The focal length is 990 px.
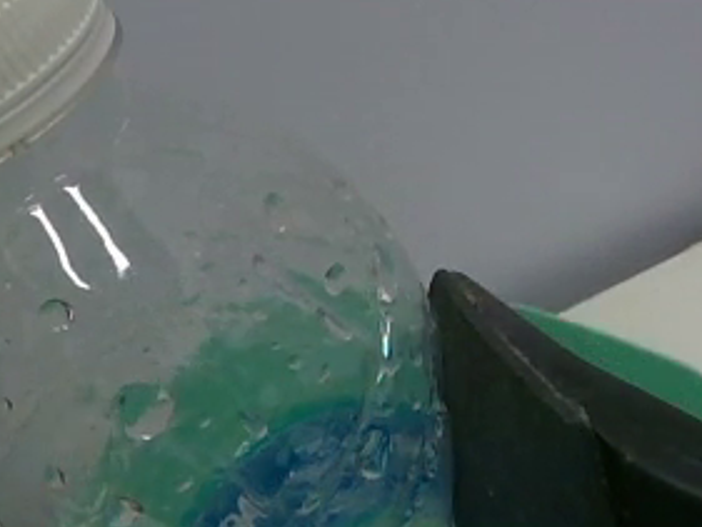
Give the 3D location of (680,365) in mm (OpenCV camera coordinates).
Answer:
(107, 33, 338)

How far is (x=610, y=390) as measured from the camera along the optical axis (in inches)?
4.03

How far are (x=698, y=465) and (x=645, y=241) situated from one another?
0.686 meters

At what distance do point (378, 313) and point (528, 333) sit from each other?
18mm

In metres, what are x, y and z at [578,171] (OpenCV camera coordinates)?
(0.150, -0.062, 0.673)

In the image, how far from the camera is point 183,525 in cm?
11.1

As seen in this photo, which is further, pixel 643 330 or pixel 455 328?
pixel 643 330

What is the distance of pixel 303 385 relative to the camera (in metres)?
0.112

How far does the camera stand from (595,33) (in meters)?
0.611

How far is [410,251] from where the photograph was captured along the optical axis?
654mm

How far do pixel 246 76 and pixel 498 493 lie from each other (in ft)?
1.438

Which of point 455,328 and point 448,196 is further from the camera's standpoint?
point 448,196

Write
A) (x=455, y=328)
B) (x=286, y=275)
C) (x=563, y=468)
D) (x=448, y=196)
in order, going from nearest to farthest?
1. (x=563, y=468)
2. (x=286, y=275)
3. (x=455, y=328)
4. (x=448, y=196)

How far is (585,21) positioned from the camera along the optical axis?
60.1cm

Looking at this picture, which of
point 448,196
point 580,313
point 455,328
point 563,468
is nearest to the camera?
point 563,468

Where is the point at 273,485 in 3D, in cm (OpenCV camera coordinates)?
(-0.9, 2.5, 11.3)

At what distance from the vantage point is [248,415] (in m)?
0.109

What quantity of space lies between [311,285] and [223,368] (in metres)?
0.014

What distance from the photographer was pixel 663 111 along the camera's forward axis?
0.672m

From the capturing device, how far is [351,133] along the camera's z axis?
1.898ft

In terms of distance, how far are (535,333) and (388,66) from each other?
458mm
